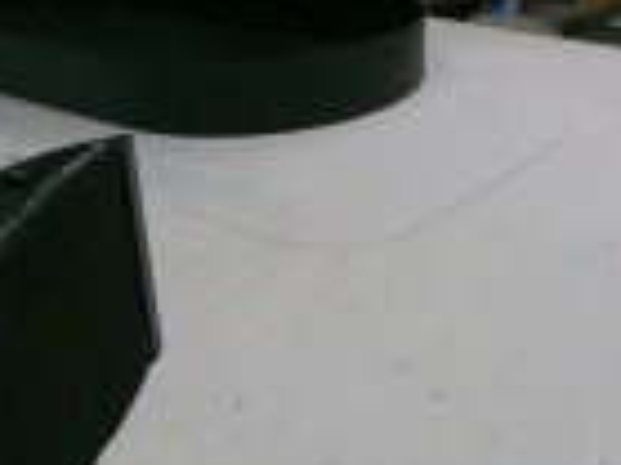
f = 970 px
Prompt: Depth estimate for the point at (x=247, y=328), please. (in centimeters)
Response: Around 26.6 centimeters

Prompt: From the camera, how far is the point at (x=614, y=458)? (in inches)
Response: Around 8.0 inches

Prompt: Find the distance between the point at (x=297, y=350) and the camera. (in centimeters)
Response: Around 25.3 centimeters

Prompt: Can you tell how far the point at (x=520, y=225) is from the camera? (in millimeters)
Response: Around 303 millimeters

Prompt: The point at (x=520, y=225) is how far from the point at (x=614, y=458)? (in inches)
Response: Around 4.4 inches

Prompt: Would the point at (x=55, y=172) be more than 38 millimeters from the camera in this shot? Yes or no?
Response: Yes

